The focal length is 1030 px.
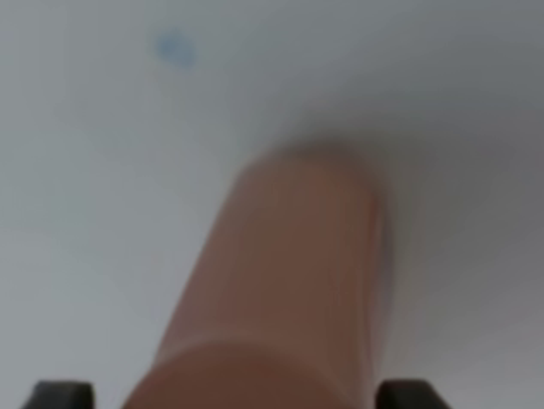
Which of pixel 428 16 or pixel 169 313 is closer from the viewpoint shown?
pixel 428 16

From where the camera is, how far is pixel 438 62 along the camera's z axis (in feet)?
0.607

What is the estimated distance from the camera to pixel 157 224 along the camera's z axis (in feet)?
0.667

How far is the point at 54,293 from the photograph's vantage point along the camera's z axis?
0.212 metres

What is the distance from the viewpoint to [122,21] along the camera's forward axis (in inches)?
7.61

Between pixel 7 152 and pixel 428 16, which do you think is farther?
pixel 7 152

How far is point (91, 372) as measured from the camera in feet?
0.705

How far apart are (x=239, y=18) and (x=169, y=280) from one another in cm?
5.4

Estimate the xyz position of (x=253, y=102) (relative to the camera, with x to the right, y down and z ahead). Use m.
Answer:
(-0.004, -0.019, 0.193)

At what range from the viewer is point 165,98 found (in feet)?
0.643

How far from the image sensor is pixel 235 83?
193mm

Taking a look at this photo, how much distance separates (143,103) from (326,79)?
36mm

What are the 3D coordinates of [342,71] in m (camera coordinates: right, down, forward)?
(0.013, -0.024, 0.189)

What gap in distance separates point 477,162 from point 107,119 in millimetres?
70

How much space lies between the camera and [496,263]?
193 mm

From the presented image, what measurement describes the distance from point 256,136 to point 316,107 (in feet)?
0.042

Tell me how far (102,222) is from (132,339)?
0.025m

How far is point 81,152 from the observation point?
20.2 centimetres

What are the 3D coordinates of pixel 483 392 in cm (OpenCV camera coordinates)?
(3.9, 3.5, 20.0)

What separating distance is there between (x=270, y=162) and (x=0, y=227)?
6.0 centimetres
